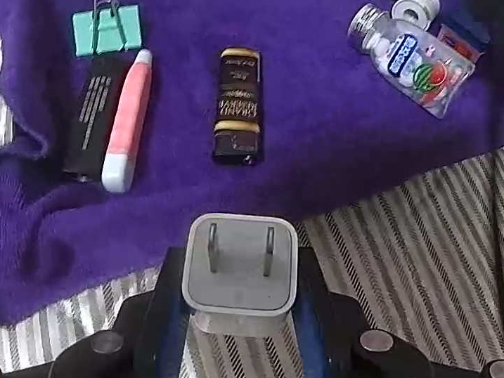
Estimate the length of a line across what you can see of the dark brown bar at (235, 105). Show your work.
Real size ≈ 2.4 cm
Opposite edges: (216, 105), (262, 107)
Size in pixels = √((262 − 216)² + (107 − 105)²) = 46 px
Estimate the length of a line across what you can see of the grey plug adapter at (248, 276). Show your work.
Real size ≈ 2.7 cm
Opposite edges: (183, 271), (297, 280)
Size in pixels = √((297 − 183)² + (280 − 271)²) = 114 px
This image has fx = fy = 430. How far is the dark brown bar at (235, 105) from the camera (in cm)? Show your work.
Depth = focal length × real size / size in pixels = 430 × 2.4 / 46 = 22.4 cm
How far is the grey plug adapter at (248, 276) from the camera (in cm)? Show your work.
Depth = focal length × real size / size in pixels = 430 × 2.7 / 114 = 10.2 cm
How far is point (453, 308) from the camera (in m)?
0.183
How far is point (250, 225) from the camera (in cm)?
10.7
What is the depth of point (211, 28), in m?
0.274
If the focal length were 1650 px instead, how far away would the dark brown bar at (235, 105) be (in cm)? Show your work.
Depth = focal length × real size / size in pixels = 1650 × 2.4 / 46 = 86.1 cm
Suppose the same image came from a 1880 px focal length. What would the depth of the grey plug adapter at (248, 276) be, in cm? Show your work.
Depth = focal length × real size / size in pixels = 1880 × 2.7 / 114 = 44.5 cm
